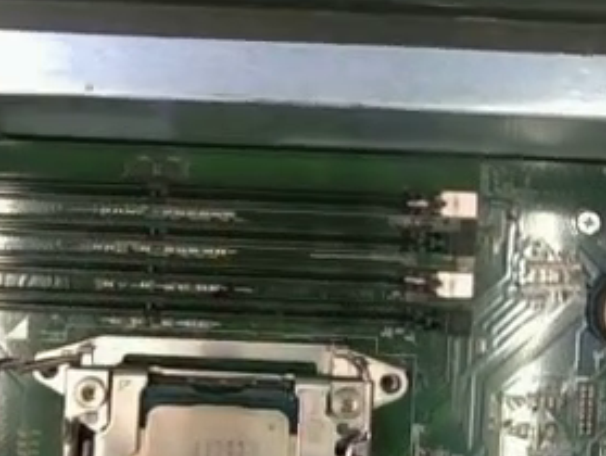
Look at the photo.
### For this image, is the thin silvery metal cpu cover located at x=85, y=454 less than 40 cm away from the camera?
yes

### For this image, is the point at x=161, y=302 less than 60 cm away from the camera?
yes

### For this image, is the point at x=394, y=18 less than 20 cm away from the camera?
yes

### For this image, is the point at x=442, y=114 less than 20 cm away from the camera?
yes

